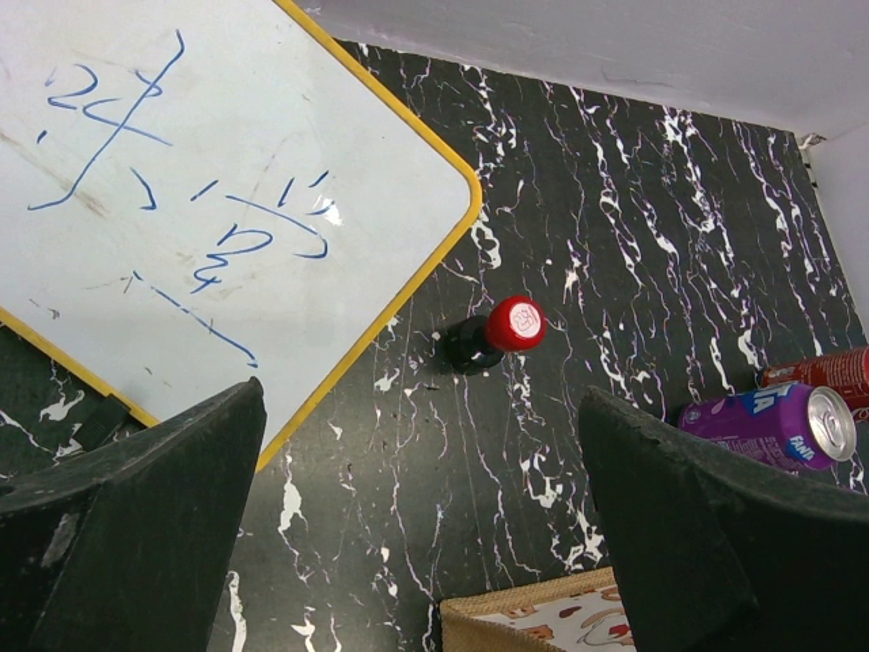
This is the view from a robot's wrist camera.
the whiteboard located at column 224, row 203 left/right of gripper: left
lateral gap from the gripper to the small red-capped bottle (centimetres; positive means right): 4
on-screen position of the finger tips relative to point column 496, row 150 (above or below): below
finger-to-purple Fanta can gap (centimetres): 35
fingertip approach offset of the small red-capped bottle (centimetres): 15
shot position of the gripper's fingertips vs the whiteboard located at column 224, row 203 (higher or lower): lower
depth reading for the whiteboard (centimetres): 26
